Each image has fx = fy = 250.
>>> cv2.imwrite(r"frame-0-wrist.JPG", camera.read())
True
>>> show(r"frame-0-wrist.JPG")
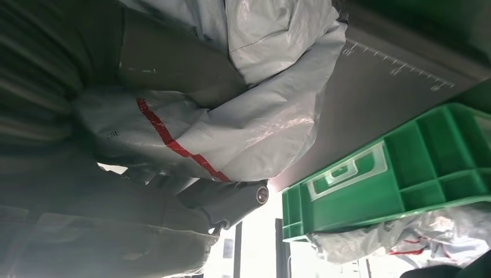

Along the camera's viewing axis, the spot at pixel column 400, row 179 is 11 inches out.
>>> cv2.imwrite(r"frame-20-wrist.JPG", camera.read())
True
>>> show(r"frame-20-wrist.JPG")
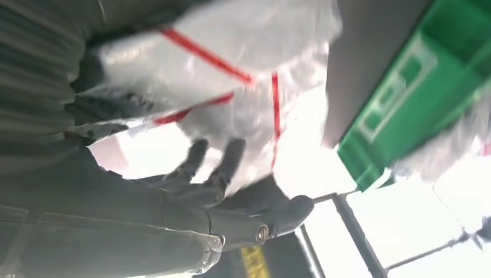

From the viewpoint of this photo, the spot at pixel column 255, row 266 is 11 inches away.
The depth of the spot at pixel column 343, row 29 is 9 inches.
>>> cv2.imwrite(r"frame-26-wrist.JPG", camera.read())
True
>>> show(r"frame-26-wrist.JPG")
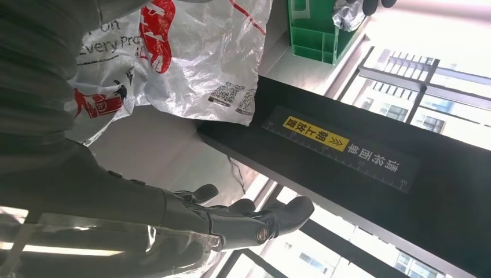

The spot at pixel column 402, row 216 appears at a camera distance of 10 inches.
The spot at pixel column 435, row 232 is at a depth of 9 inches.
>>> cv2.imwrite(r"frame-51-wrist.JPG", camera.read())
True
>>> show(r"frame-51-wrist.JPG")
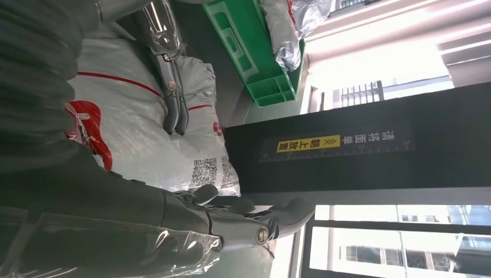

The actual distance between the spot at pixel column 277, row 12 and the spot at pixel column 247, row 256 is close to 19 inches.
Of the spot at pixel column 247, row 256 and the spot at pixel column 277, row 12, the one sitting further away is the spot at pixel column 247, row 256.
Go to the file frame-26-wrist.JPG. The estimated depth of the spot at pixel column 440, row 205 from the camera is 10 inches.
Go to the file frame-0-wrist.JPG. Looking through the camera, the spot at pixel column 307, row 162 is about 14 inches away.
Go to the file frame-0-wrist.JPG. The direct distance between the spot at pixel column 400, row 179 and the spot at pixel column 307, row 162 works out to 5 inches.
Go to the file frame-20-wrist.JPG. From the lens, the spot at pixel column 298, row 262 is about 11 inches away.
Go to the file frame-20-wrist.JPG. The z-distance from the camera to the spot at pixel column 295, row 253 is 11 inches.
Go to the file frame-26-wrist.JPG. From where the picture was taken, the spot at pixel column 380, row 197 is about 10 inches away.
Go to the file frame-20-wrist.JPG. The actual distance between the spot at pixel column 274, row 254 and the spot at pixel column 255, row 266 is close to 1 inch.
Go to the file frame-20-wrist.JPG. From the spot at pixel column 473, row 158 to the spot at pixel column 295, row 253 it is 9 inches.
